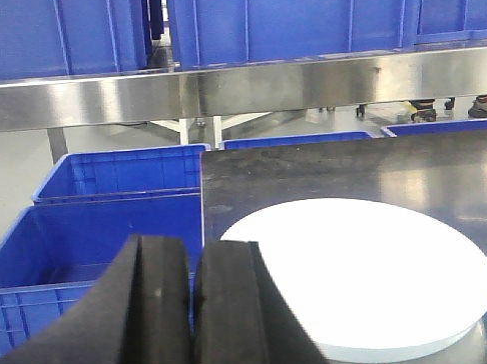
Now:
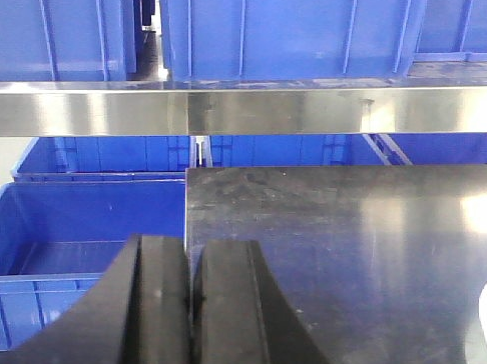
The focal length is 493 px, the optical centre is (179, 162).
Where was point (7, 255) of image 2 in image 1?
[30, 278]
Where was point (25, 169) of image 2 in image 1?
[45, 194]
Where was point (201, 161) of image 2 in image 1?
hidden
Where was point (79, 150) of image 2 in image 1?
[98, 179]
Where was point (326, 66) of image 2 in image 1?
[330, 47]
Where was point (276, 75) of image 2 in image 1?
[282, 57]
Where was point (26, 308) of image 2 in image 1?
[49, 320]
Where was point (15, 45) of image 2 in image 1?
[31, 44]
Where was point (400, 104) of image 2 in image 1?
[407, 70]
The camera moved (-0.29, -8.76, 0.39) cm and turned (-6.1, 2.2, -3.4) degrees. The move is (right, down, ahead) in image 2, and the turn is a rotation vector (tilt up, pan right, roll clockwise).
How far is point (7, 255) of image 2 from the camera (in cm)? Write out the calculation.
Same point in image 1: (30, 278)
Lens distortion: small
Corrected for the turn = (30, 278) rotated by (6.1, -2.2, 3.4) degrees = (7, 215)
Disparity in y = 215 − 255 = -40 px
Pixels from centre = 215 − 162 = 53 px
Depth = (focal length × move down − pixels from centre × move ahead) / disparity = (493 × (-8.76) − 53 × 0.39) / (-40) = (-4318.68 − 20.67) / (-40) = -4339.35 / (-40) = 108.5 cm
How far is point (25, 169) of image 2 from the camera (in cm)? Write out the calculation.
Same point in image 1: (45, 194)
Lens distortion: small
Corrected for the turn = (45, 194) rotated by (6.1, -2.2, 3.4) degrees = (24, 133)
Disparity in y = 133 − 169 = -36 px
Pixels from centre = 133 − 162 = -29 px
Depth = (focal length × move down − pixels from centre × move ahead) / disparity = (493 × (-8.76) − (-29) × 0.39) / (-36) = (-4318.68 − (-11.31)) / (-36) = -4307.37 / (-36) = 119.6 cm
